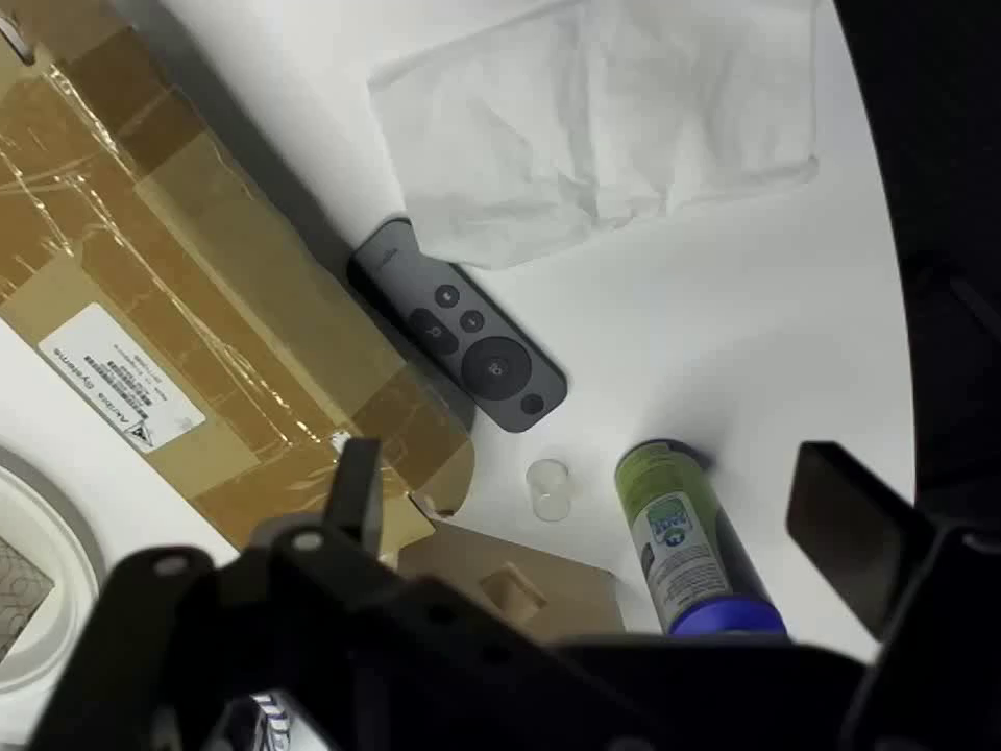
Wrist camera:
Work out how far the box seen at (64, 180) is from the camera's viewpoint. Round it.
32 cm.
Work out how far the remote is from the camera's viewpoint. Round it.
41 cm.
Work out how far the white napkin is from the camera's viewpoint. Round it.
37 cm.
